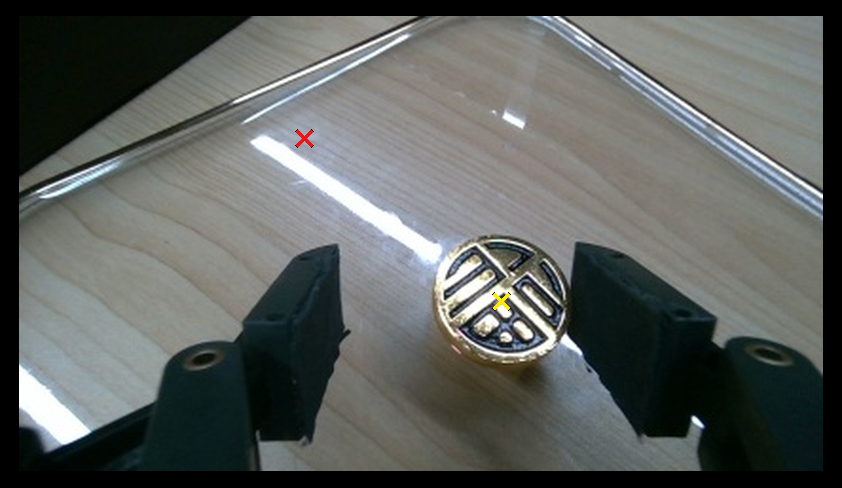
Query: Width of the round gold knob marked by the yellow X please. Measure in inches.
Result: 1.2
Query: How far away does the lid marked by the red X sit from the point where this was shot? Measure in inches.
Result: 6.2
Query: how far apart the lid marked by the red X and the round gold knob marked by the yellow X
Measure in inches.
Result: 4.0
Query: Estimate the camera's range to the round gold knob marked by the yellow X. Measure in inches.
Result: 4.0
